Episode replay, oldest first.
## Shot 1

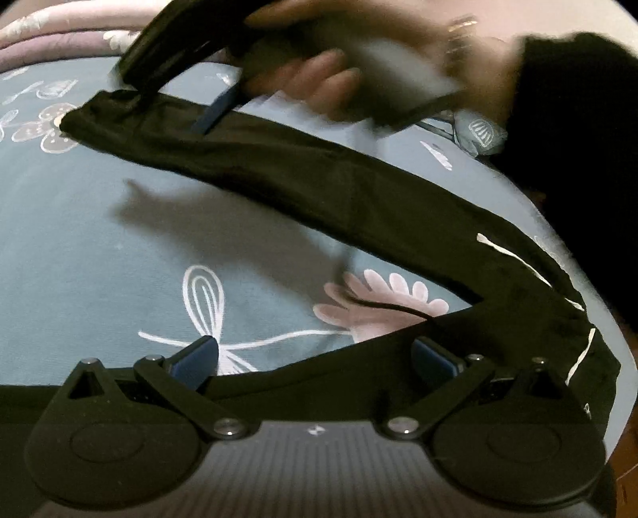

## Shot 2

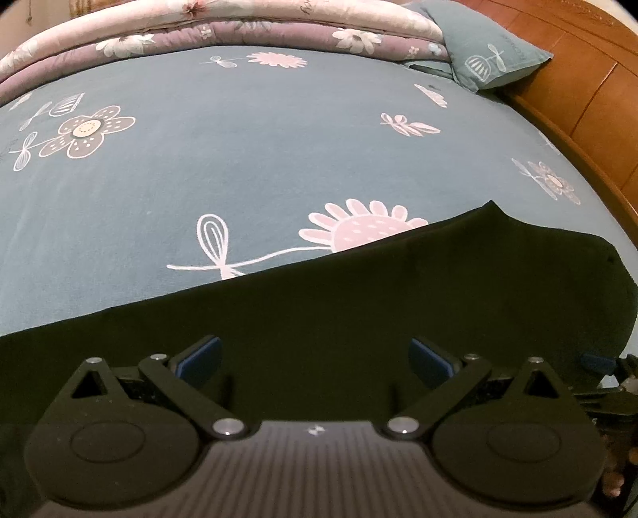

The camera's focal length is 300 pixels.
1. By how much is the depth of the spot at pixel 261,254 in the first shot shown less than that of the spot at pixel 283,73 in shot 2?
0.308 m
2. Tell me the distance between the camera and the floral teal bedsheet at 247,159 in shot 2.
About 0.321 m
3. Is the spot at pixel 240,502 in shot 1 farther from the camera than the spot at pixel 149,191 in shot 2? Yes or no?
No
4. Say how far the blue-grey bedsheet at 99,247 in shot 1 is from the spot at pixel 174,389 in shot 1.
About 0.153 m
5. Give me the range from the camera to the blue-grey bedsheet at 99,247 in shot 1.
About 0.168 m
